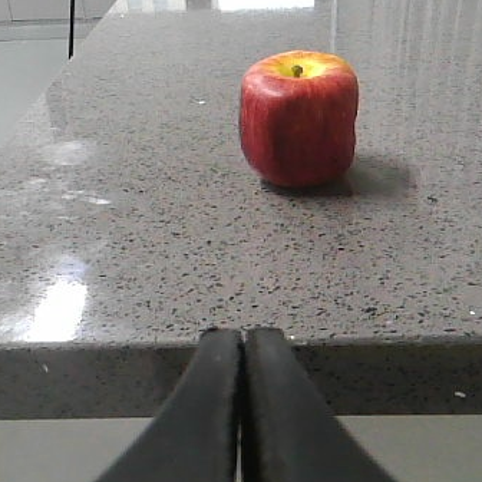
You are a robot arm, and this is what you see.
Range to the apple? 0.351 m
For my lab report, what is the width of the apple? 0.059 m
